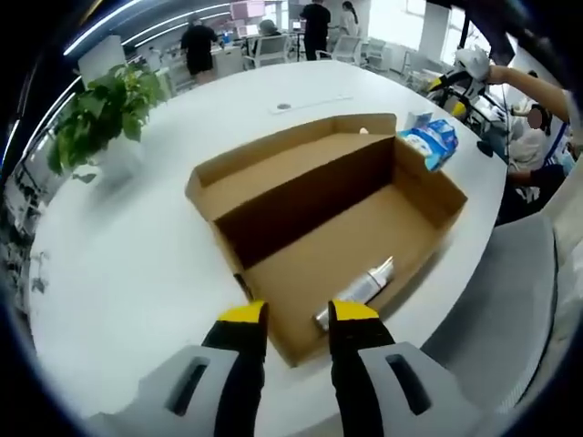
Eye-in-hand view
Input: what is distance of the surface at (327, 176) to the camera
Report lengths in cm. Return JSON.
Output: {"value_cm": 23.5}
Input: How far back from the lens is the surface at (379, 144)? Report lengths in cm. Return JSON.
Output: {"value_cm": 25.2}
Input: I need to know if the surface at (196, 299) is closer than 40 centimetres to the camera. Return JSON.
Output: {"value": true}
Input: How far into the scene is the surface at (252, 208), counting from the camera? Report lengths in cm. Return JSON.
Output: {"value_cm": 20.0}
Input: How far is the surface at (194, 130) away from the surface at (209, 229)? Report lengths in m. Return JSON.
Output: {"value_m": 0.346}
